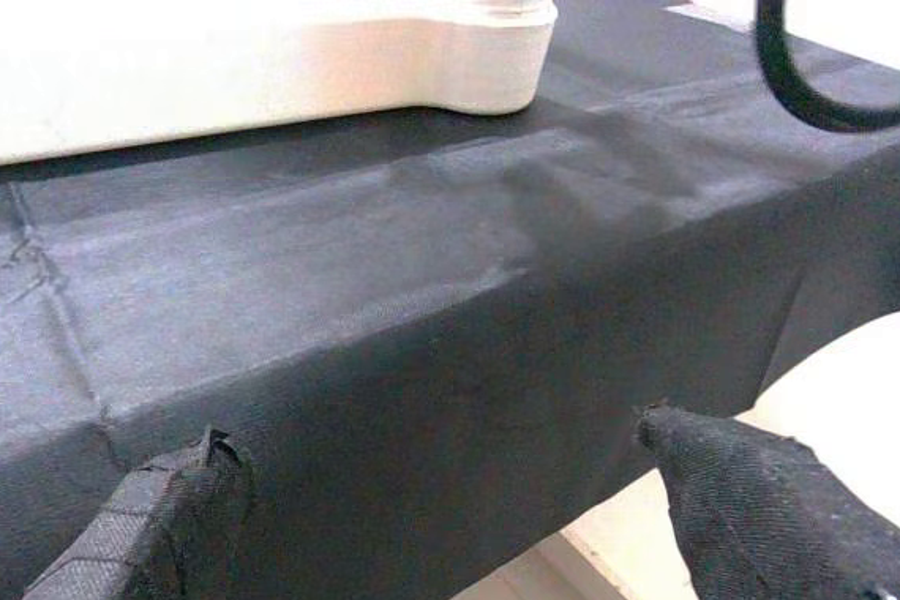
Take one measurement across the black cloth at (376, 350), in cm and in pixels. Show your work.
True span ≈ 18.4 cm
Edges: (314, 123), (445, 599)
Apparent span = √((445 − 314)² + (599 − 123)²) = 494 px
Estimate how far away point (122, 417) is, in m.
0.135
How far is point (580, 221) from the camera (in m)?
0.211
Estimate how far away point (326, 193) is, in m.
0.212
